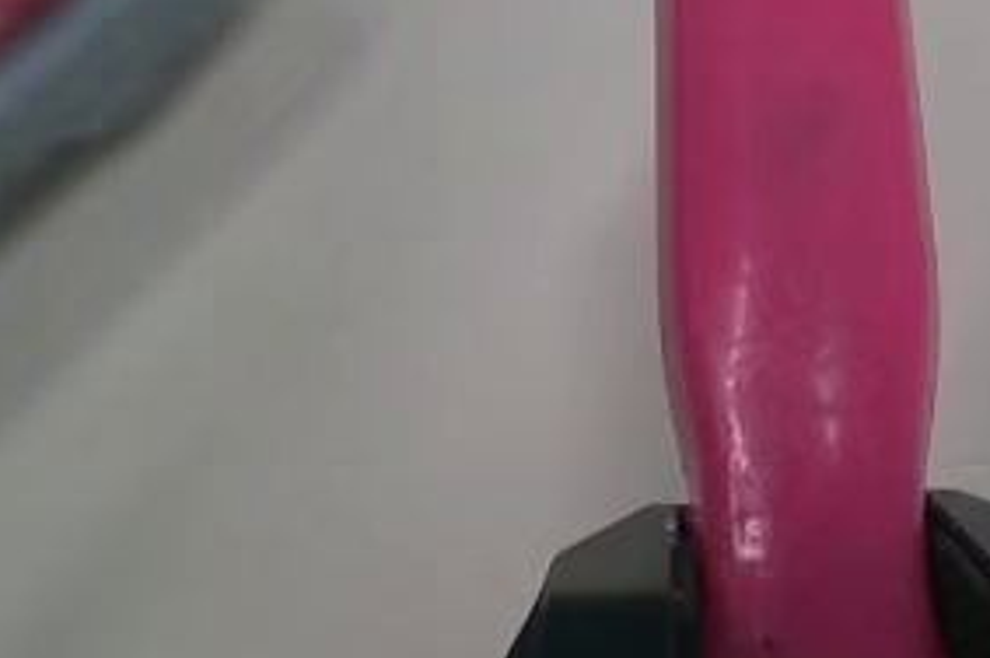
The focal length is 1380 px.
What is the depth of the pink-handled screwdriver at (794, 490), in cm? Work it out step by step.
Real size ≈ 1.5 cm
Endpoints: (694, 494), (921, 485)
Size in the image = √((921 - 694)² + (494 - 485)²) = 227 px
Depth = focal length × real size / size in the image = 1380 × 1.5 / 227 = 9.1 cm
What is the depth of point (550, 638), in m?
0.073
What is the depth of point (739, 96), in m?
0.107
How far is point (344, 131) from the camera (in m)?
0.204
